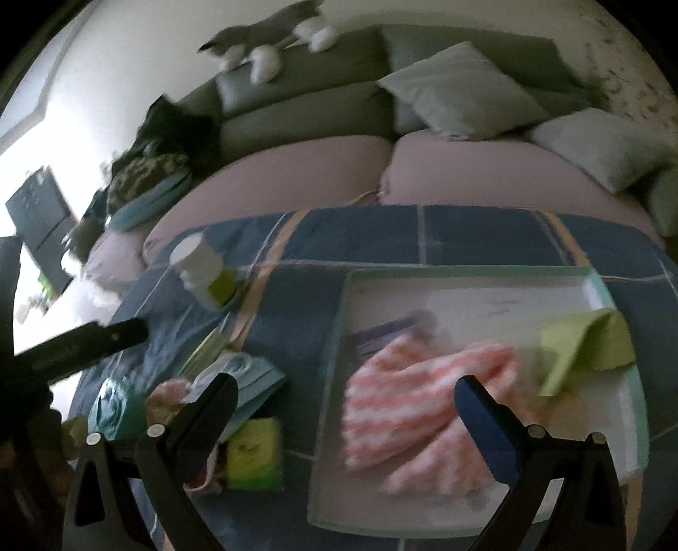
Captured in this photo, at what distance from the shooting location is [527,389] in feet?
0.558

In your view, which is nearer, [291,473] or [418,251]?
[291,473]

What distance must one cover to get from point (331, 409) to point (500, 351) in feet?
0.453

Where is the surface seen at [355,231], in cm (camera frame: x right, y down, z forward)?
(1.7, -9.5, 35.5)

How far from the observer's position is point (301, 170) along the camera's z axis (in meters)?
0.597

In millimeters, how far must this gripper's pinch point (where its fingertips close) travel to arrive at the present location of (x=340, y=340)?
95

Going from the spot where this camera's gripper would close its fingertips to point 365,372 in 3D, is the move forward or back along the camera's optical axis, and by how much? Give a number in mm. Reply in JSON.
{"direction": "forward", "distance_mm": 58}

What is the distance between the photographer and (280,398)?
0.725 ft

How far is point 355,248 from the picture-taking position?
0.330m

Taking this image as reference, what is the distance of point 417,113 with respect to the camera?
63.8cm

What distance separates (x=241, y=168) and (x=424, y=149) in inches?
22.16

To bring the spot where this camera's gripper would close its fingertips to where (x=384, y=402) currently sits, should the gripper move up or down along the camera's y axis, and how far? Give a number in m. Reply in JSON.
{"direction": "down", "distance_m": 0.034}

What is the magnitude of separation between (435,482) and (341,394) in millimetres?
104

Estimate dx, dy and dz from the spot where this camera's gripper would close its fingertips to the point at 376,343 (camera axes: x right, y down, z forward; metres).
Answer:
(0.027, 0.002, 0.092)

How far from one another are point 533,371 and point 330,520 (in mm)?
205

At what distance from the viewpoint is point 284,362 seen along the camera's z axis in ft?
0.806

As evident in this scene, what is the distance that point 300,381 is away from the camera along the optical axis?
0.229m

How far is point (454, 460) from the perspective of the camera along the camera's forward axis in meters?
0.134

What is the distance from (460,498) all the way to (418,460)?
5.3 cm

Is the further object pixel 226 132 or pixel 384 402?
pixel 226 132

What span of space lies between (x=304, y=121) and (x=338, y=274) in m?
0.800

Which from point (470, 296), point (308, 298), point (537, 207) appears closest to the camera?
point (470, 296)

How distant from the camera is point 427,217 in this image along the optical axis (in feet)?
1.150

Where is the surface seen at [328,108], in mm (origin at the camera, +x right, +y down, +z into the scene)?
(-56, -688, 760)

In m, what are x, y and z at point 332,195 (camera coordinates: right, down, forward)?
(-0.022, -0.205, 0.489)

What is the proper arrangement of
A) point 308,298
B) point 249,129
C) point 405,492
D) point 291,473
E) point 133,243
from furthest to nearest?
point 249,129 → point 133,243 → point 308,298 → point 291,473 → point 405,492
